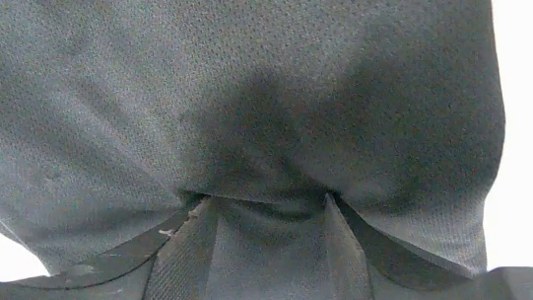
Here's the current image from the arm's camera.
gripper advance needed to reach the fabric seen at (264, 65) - 0.014 metres.
